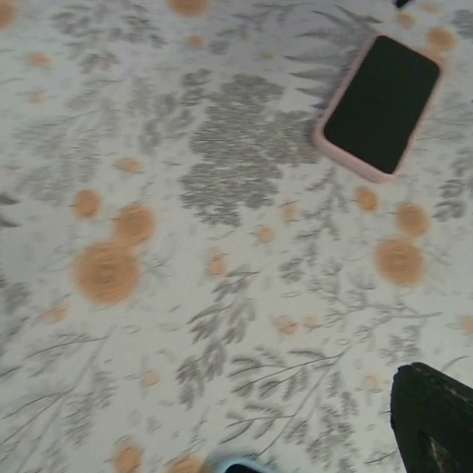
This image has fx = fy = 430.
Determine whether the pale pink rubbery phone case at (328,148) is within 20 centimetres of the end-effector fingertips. No
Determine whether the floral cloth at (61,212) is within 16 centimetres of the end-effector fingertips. No
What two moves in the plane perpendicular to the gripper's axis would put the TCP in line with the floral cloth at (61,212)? Left 9.3 centimetres, down 4.6 centimetres
